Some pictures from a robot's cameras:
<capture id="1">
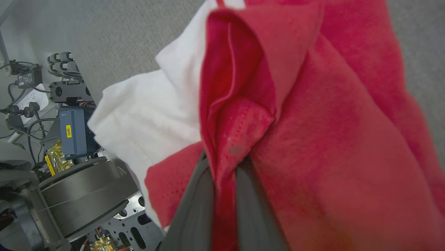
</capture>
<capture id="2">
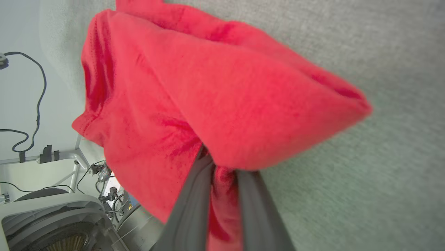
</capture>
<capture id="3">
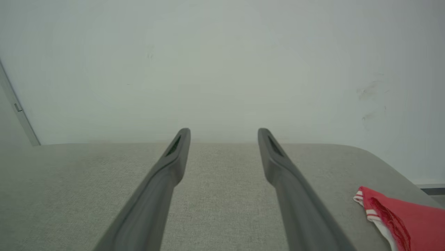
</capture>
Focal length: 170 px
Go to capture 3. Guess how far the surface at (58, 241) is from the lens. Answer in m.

0.227m

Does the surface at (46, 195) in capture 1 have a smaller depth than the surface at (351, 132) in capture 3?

Yep

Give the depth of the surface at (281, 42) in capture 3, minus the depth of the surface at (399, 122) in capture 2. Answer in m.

0.441m

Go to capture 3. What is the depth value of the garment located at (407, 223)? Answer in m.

0.200m

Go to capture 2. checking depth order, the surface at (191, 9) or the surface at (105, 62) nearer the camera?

The surface at (191, 9)

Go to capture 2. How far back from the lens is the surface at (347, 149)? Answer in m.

0.092m

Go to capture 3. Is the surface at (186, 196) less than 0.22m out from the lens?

Nope

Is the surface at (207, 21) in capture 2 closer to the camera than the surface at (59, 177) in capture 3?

Yep

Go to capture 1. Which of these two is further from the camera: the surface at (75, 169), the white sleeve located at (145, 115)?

The surface at (75, 169)

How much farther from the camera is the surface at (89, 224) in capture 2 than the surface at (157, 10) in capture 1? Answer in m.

0.161m

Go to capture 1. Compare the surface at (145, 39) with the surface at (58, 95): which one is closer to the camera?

The surface at (145, 39)

